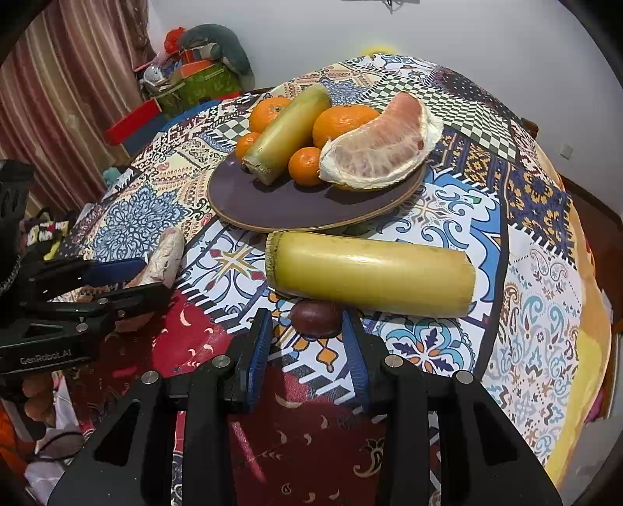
Q: Tell me if the surface at (382,89) is nearer to the camera than 20cm.
A: no
Q: Is the surface at (168,149) more than 60cm from where the picture was taken?
A: no
Q: Check which of the surface at (169,124) and the surface at (252,127) is farther from the camera.
A: the surface at (169,124)
